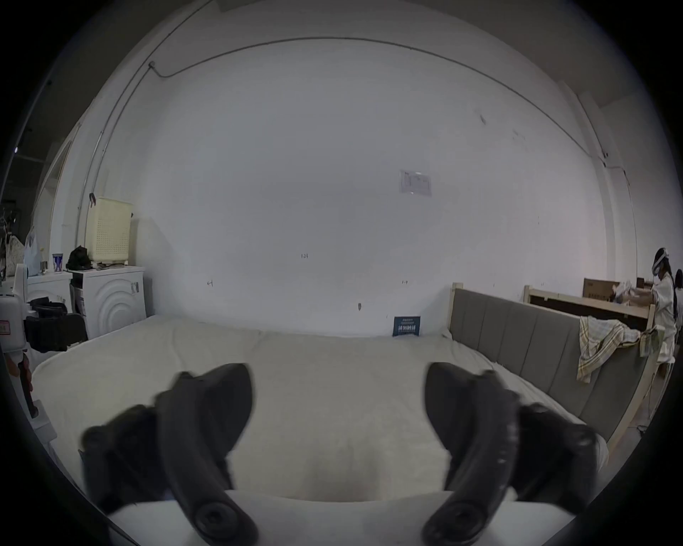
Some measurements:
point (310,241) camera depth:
116 centimetres
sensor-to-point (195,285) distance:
114 centimetres
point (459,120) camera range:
113 centimetres
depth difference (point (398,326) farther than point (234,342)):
33 centimetres
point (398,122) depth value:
113 centimetres
